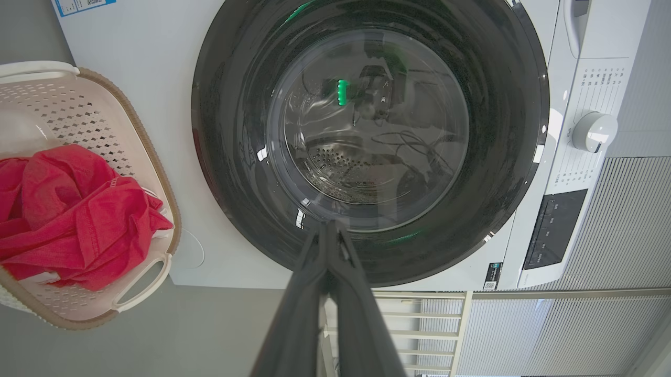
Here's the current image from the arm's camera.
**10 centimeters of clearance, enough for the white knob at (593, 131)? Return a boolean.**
True

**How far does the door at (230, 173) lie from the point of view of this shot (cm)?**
Approximately 36.8 centimeters

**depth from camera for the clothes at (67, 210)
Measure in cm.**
Approximately 27.6 centimeters

